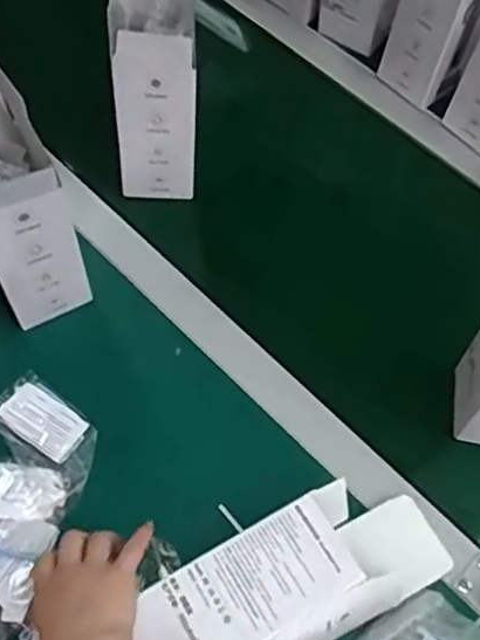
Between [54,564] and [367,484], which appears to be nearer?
[54,564]

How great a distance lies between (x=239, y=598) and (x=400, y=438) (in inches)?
15.56

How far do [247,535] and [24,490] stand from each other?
18.7 centimetres

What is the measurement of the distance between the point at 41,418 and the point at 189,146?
28.2cm

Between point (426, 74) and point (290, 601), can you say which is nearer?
point (290, 601)

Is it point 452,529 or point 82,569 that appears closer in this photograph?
point 82,569

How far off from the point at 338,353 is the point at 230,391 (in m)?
0.259

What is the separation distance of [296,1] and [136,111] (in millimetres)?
327

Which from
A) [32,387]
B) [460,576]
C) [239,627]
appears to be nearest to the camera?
[239,627]

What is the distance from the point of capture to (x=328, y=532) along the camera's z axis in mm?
491

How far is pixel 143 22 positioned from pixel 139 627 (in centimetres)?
48.1

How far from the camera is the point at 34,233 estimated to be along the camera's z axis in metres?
0.551

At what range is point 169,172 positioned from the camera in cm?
70.2

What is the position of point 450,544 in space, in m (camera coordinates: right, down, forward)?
(0.169, 0.182, 0.564)

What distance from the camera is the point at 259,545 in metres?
0.486

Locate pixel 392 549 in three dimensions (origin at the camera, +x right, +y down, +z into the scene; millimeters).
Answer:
(119, 180, 547)

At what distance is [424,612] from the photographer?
0.499m

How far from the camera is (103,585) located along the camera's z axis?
0.460 m

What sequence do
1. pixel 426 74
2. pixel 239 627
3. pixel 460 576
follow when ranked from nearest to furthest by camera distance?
pixel 239 627 < pixel 460 576 < pixel 426 74

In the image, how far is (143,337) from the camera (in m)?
0.641

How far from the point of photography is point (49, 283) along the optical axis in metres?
0.609

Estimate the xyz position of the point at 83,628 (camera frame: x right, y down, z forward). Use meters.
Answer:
(-0.095, 0.188, 0.422)

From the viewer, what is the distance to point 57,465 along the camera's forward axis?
571 mm
